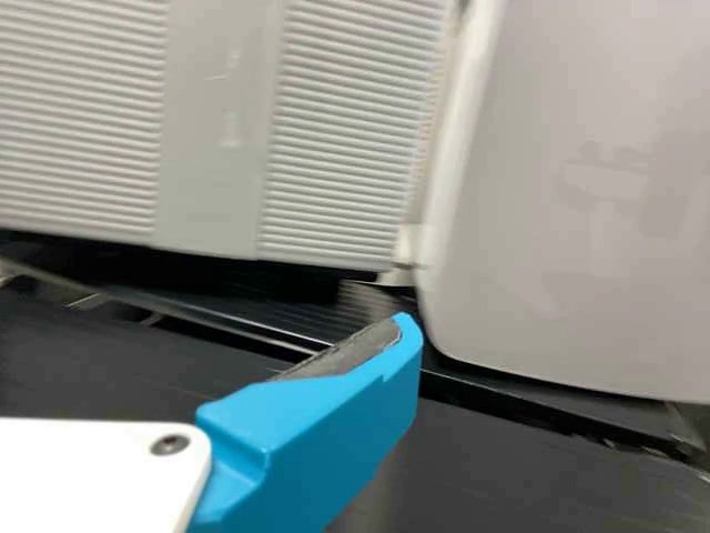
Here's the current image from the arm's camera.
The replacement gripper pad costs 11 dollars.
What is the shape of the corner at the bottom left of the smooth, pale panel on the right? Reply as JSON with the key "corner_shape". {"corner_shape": "rounded"}
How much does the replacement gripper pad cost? The replacement gripper pad costs 11 dollars.
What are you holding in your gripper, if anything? Nothing that I can see.
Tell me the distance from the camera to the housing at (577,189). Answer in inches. 10.5
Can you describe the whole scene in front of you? A blue gripper finger with a dark pad reaches in from the bottom of the view, beside a white part with a screw. Behind it is a pale grey ribbed surface and a smooth, light-coloured panel, both above a dark surface. Parts of the picture are blurred.
